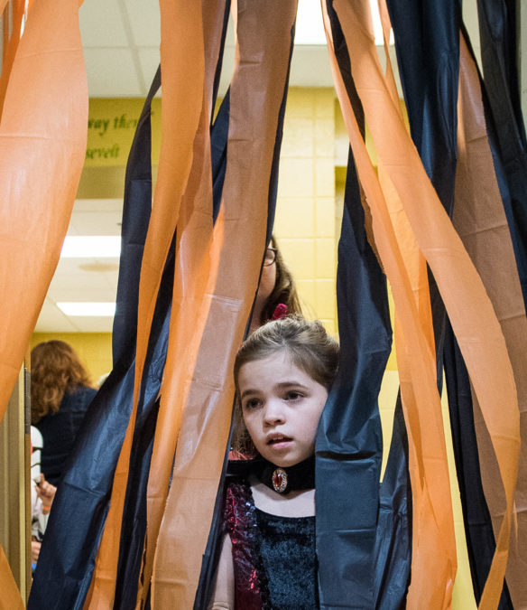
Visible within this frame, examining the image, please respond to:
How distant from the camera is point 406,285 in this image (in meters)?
0.65

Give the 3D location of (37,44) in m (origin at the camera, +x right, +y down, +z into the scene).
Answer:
(-0.22, -0.25, 0.65)

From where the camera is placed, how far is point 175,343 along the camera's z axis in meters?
0.71

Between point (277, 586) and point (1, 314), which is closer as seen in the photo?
point (1, 314)

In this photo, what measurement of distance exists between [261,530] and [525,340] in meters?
0.42

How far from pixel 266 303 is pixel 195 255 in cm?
54

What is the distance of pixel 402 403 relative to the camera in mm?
670

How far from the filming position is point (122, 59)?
9.22ft

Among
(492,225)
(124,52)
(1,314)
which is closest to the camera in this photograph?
(1,314)

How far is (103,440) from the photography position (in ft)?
2.29

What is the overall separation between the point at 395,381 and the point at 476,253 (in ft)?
5.78

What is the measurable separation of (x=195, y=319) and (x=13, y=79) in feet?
0.95

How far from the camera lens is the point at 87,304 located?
270 inches

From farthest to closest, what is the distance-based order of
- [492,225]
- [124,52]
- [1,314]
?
1. [124,52]
2. [492,225]
3. [1,314]

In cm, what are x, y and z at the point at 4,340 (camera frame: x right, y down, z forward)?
(-22, 3, 59)

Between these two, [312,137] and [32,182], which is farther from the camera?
[312,137]

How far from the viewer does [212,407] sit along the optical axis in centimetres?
71

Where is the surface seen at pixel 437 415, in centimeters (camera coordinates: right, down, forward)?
(16, 10, 64)

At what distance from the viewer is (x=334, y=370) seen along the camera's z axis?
92cm

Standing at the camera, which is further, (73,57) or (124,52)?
(124,52)

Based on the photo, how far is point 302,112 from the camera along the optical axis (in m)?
3.00

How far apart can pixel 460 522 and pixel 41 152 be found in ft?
6.30

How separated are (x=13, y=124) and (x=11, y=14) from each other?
251 mm
